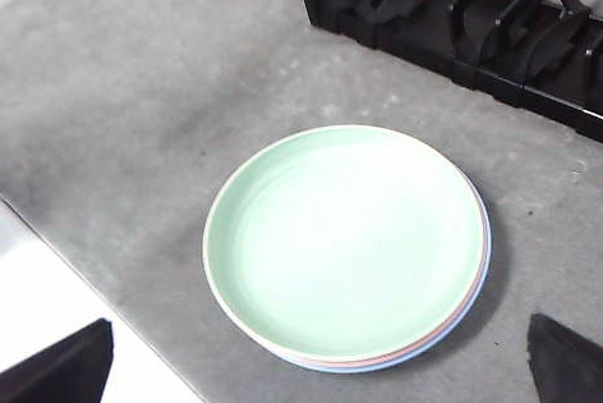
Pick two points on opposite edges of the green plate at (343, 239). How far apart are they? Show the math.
Physical size ≈ 20.4 cm
Opposite edges: (203, 243), (484, 243)
Apparent size = 484 - 203 = 281 px
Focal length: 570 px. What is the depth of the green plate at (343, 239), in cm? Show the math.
Depth = focal length · physical size / apparent size = 570 · 20.4 / 281 = 41.4 cm
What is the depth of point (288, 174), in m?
0.48
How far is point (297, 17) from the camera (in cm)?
64.2
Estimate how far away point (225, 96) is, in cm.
59.2
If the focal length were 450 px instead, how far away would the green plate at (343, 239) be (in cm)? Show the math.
Depth = focal length · physical size / apparent size = 450 · 20.4 / 281 = 32.7 cm
